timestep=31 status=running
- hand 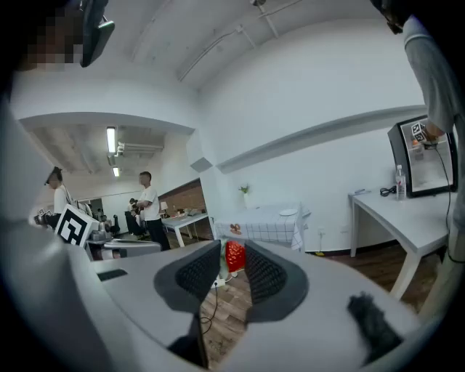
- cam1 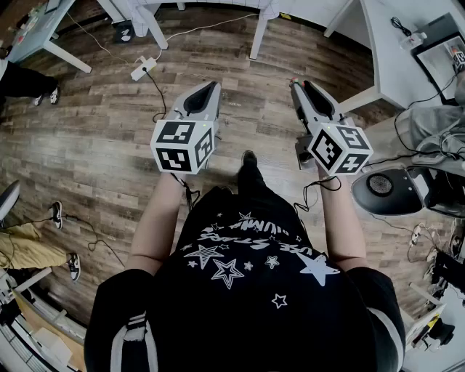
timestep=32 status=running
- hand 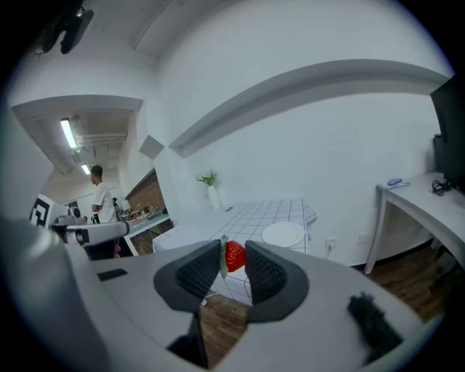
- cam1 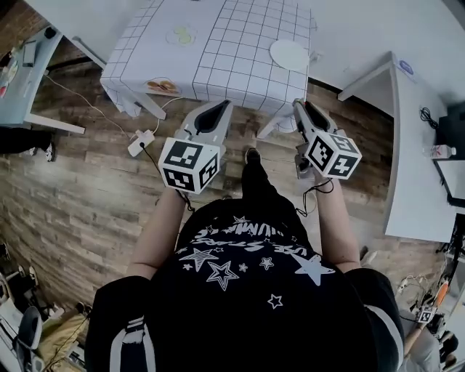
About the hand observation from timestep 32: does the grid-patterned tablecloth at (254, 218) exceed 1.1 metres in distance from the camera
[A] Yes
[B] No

[B]

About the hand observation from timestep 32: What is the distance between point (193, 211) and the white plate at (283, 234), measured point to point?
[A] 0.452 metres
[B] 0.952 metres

[B]

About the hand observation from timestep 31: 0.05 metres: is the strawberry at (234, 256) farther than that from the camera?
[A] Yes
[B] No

[A]

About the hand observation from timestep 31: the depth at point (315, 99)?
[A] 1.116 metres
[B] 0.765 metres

[B]

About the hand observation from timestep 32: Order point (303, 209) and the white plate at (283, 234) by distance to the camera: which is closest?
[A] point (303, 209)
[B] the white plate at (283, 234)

[B]

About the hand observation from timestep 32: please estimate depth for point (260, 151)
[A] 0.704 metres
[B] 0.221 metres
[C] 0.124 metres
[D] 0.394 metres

[A]

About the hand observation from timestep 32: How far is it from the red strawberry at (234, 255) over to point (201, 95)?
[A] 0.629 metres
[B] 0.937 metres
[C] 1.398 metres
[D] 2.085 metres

[B]

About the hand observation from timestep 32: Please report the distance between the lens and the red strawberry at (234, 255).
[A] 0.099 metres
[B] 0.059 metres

[A]

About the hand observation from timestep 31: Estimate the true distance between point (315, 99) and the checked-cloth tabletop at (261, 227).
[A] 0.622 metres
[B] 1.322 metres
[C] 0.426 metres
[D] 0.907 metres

[B]

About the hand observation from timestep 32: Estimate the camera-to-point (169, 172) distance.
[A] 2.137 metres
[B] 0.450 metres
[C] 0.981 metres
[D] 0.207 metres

[C]

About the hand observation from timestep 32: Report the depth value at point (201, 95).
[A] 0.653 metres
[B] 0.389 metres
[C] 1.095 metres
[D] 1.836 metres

[A]

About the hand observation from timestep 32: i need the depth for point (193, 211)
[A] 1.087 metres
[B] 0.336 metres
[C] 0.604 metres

[A]

